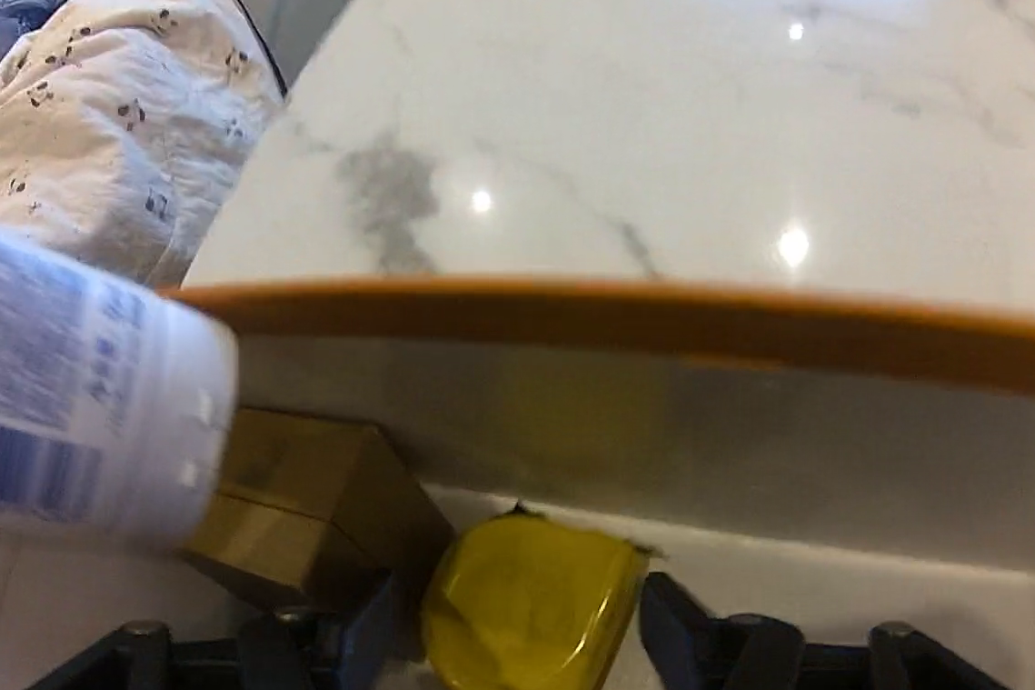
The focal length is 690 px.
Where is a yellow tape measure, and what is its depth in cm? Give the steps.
Position in the image: (527, 615)
Edge pixels: (433, 572), (617, 654)
Size in the image = √((617 − 433)² + (654 − 572)²) = 201 px
Real size ≈ 5.2 cm
Depth = focal length × real size ÷ size in the image = 690 × 5.2 ÷ 201 = 17.9 cm
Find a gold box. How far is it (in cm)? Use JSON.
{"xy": [315, 511], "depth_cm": 14.7}
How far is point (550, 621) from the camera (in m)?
0.161
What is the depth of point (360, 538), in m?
0.154
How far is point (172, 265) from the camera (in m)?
0.614
